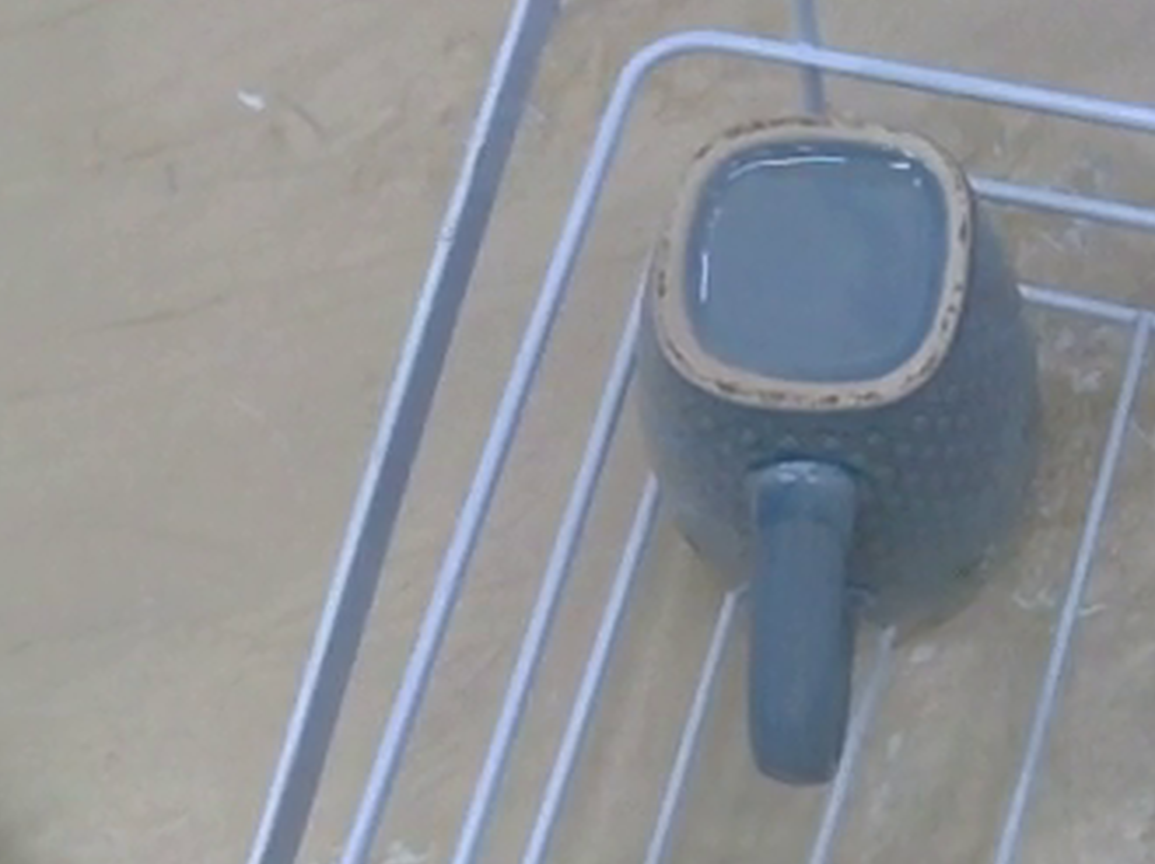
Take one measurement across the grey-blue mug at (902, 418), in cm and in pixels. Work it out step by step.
Actual size ≈ 5.7 cm
Edges: (664, 490), (1033, 379)
Size in pixels = √((1033 − 664)² + (490 − 379)²) = 385 px
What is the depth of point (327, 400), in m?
0.345
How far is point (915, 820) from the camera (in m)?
0.299
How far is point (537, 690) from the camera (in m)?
0.321
